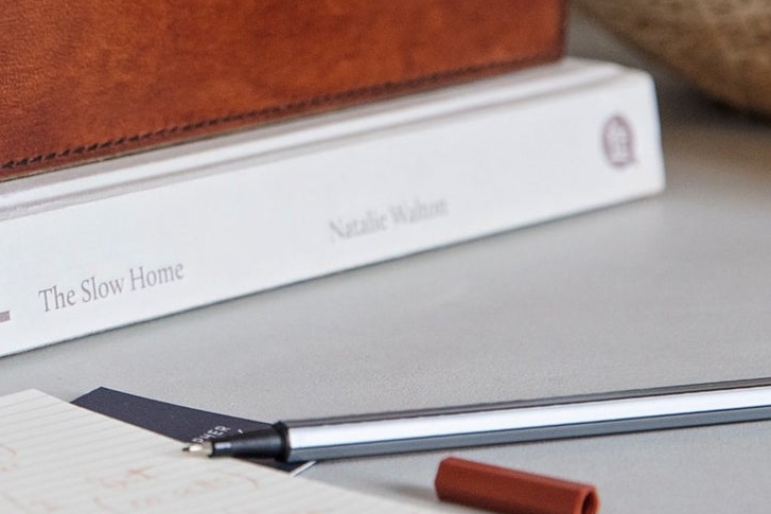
- the terracotta pen cap @ <519, 493> distance from viewpoint: 63.6 centimetres.
- Euclidean the terracotta pen cap @ <519, 493>–the book spine @ <216, 235>: 13.3 centimetres.
- range to the book spine @ <216, 235>: 75.4 centimetres.
